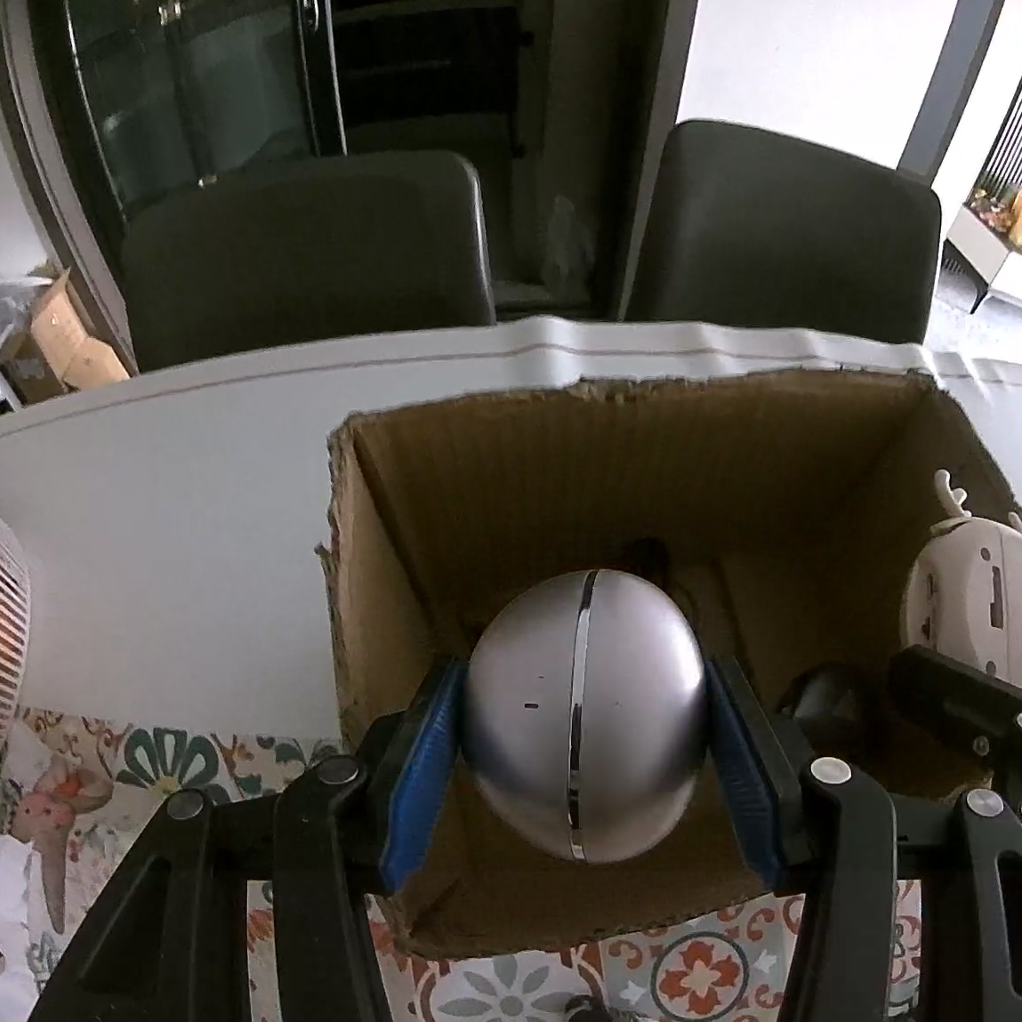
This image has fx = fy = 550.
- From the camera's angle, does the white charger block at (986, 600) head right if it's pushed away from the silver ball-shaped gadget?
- Yes
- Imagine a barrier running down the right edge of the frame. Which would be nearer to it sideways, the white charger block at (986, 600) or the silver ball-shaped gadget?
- The white charger block
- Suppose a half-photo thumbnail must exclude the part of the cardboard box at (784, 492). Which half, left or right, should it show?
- Left
